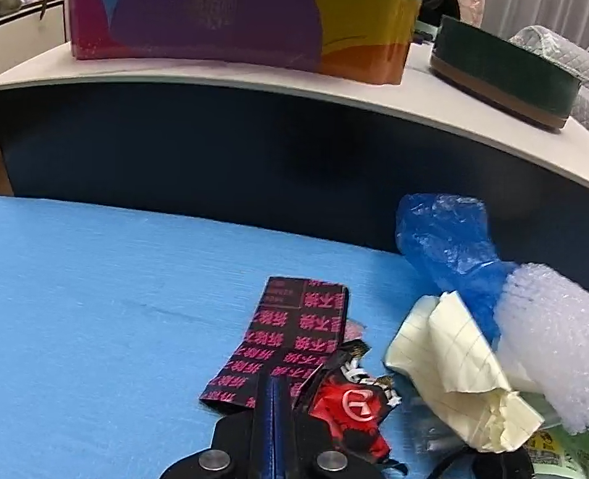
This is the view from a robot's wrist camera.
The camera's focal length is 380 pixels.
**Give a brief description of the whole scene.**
A gripper reaches over a light blue surface scattered with crumpled wrappers, paper and plastic packaging. Behind it, a raised pale shelf with a dark front edge holds a colorful box and a dark green object.

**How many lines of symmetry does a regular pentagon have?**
A regular pentagon has five lines of symmetry.

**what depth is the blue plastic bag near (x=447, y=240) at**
about 184 millimeters

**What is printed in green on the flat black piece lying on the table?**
The printing is pink, not green.

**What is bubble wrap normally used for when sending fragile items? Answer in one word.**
Cushioning

